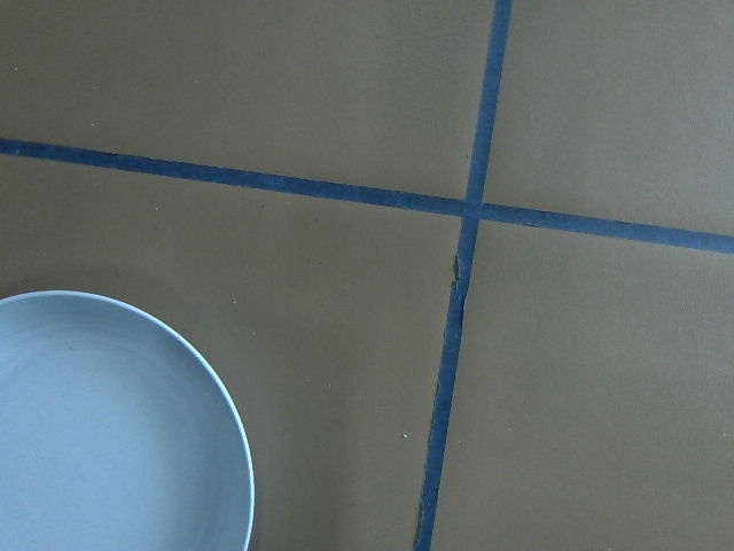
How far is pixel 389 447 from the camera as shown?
32.3cm

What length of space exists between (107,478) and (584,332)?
0.305 metres

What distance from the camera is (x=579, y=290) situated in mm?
318

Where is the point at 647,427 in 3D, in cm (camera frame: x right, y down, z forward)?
(16.6, 9.2, 31.5)

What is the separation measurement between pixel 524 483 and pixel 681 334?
0.129m

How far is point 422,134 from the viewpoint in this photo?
0.323 m

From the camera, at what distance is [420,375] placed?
0.322m

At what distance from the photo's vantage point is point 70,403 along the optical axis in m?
0.328

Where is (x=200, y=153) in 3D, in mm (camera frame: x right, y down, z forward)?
(-105, -75, 330)

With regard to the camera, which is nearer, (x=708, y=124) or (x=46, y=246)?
(x=708, y=124)

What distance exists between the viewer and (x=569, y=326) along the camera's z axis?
31.8 centimetres

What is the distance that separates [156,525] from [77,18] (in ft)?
1.053

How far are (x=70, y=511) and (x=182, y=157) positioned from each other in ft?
0.757

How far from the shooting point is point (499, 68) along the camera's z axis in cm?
32.1

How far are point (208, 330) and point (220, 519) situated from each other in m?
0.114

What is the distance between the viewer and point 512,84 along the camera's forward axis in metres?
0.320

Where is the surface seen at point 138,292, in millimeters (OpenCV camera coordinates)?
(-144, 12, 332)

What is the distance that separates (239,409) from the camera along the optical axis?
32.9 centimetres

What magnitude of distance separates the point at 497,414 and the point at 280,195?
18.8 cm
